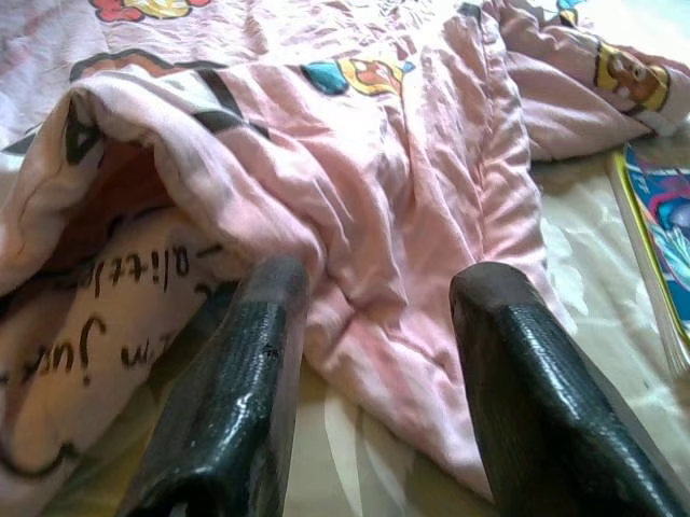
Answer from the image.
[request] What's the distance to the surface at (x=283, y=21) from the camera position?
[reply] 47.4 cm
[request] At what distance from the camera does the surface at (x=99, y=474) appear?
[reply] 20.1 cm
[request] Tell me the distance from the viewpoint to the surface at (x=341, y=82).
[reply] 32.4 cm
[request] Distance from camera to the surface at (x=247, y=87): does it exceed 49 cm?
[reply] nope
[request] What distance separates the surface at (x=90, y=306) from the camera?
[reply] 18.7 cm
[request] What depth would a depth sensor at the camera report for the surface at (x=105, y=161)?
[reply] 18.2 cm
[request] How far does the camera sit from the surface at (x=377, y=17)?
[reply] 51.6 cm
